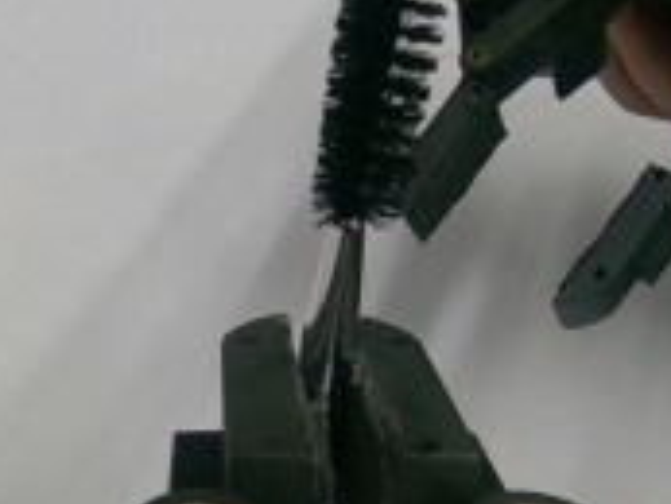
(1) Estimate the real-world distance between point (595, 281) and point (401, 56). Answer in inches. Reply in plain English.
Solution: A string stretched from point (595, 281) to point (401, 56) would measure 5.0 in.
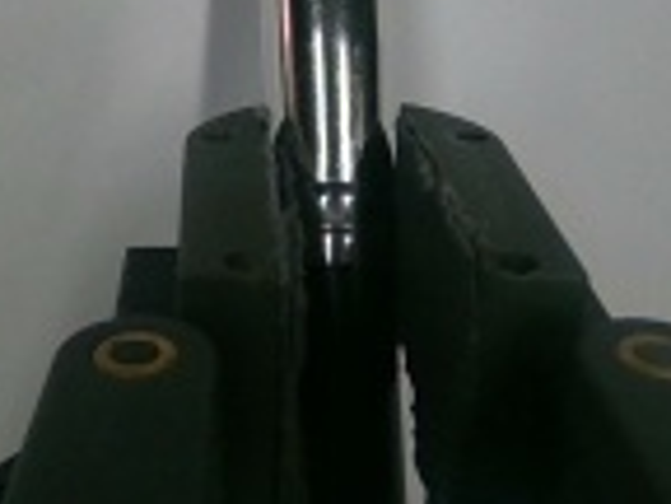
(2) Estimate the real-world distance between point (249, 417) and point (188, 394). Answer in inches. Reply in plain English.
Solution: A string stretched from point (249, 417) to point (188, 394) would measure 0.4 in.
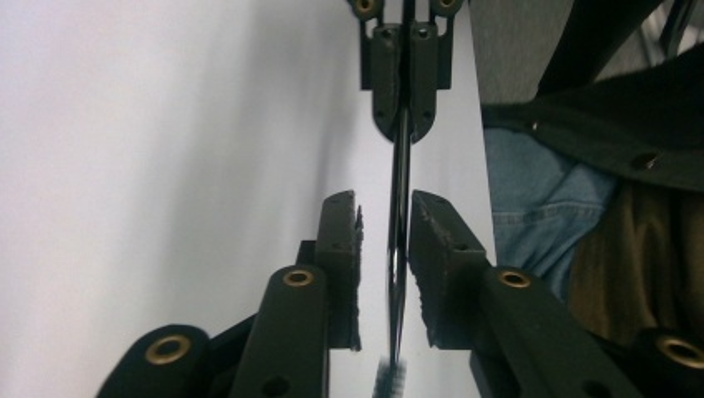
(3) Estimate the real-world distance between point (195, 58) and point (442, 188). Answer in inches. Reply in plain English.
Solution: A string stretched from point (195, 58) to point (442, 188) would measure 7.1 in.
